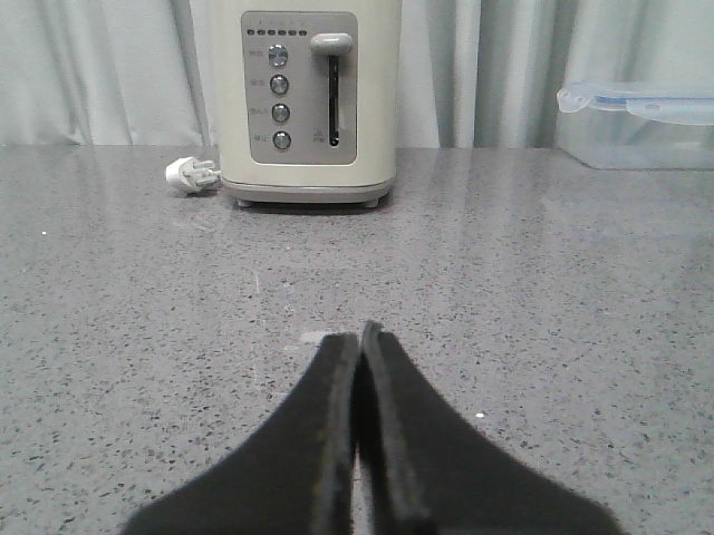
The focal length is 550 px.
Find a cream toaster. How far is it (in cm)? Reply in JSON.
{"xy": [305, 100], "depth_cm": 41.0}
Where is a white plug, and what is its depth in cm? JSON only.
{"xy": [191, 174], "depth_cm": 48.3}
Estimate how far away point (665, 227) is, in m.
0.432
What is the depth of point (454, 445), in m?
0.073
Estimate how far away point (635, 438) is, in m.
0.219
